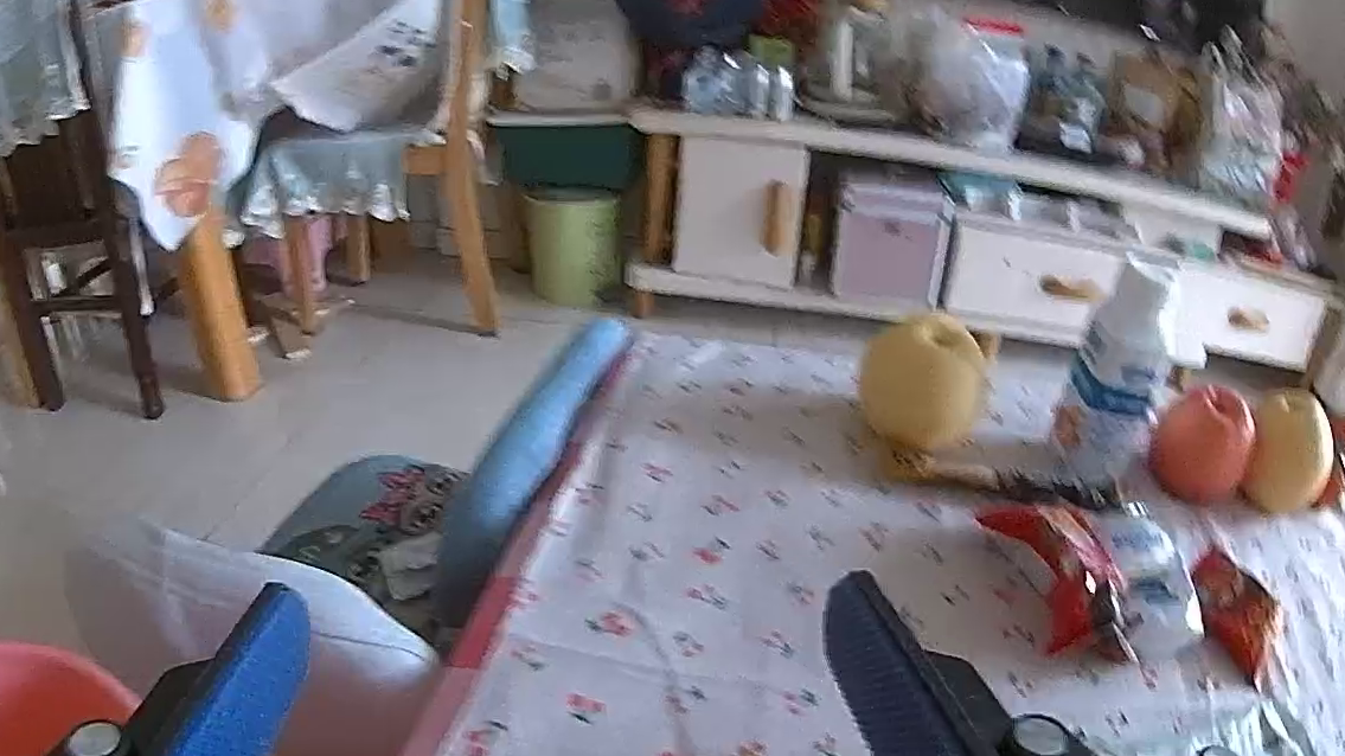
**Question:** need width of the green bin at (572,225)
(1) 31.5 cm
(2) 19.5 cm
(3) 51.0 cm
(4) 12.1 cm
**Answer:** 2

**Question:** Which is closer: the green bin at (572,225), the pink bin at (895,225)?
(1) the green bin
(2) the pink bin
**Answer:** 2

